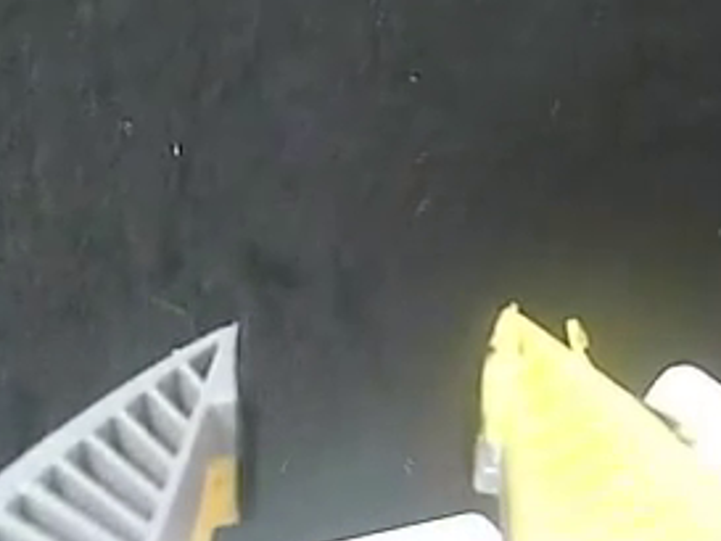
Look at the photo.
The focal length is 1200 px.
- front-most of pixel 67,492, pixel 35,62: pixel 67,492
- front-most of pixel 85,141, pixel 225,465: pixel 225,465
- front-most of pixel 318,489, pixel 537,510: pixel 537,510
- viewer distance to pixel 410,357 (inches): 8.3
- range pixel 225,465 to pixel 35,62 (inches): 4.4
